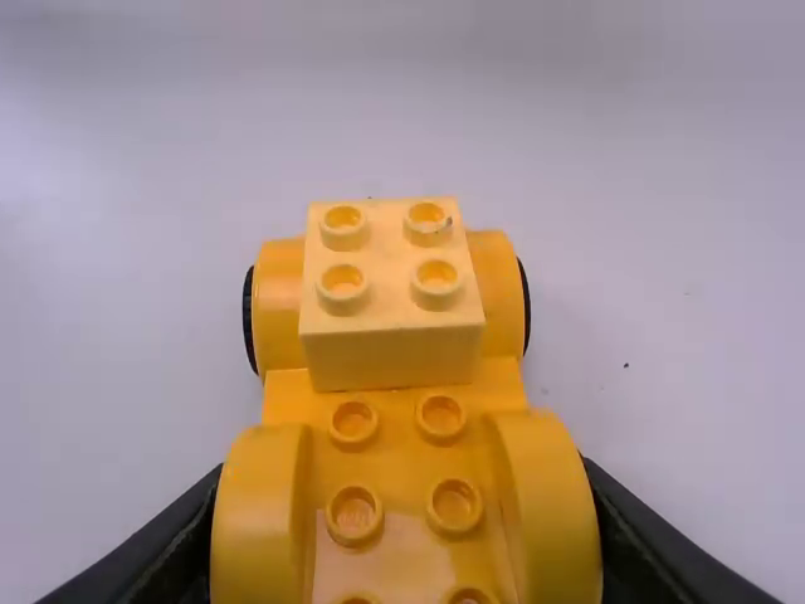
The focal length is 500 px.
Up or down, and how much, to bring the fingers in line with the pale yellow two-by-two brick in the wrist camera picture, in inches?
1.4in up
what sideways move puts the gripper in line with the pale yellow two-by-two brick, in inches?
0.1in to the left
